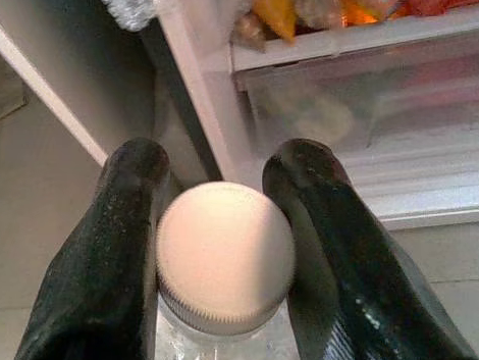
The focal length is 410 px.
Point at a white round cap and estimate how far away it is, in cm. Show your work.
Position in the image: (223, 236)
Edge pixels: (225, 183), (225, 335)
Span in the image = 335 - 183 = 152 px
Actual span ≈ 2.8 cm
Depth = focal length × actual span / span in the image = 410 × 2.8 / 152 = 7.6 cm
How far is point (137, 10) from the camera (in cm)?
29.7
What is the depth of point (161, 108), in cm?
70.9
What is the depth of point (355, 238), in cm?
6.4
